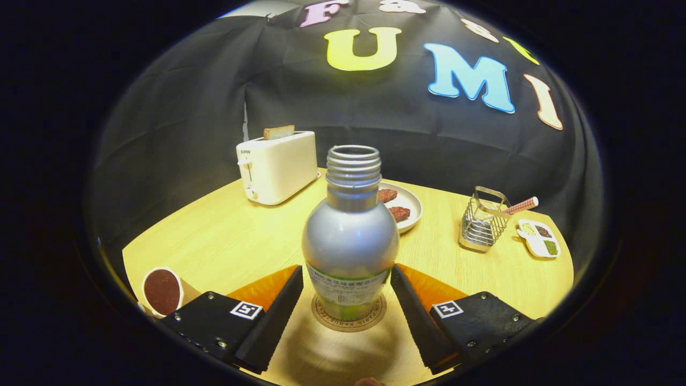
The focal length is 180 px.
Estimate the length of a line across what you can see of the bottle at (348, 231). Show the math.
Physical size ≈ 5.9 cm
Edge pixels: (307, 218), (398, 247)
Apparent size = √((398 − 307)² + (247 − 218)²) = 96 px
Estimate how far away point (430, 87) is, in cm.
39.7
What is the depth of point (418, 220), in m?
0.28
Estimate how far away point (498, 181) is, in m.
0.42
